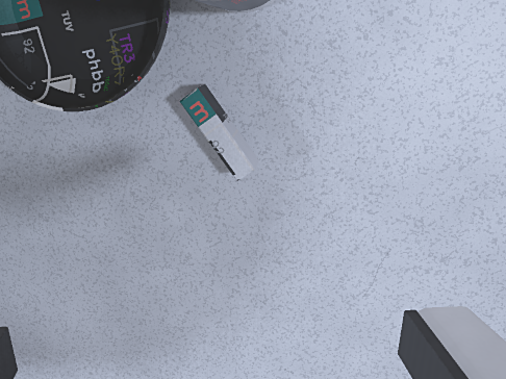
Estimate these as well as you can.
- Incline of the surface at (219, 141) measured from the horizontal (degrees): 0 deg
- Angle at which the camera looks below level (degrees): 70 deg
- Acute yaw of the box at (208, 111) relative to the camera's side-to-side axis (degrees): 55 deg
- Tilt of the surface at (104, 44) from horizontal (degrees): 0 deg
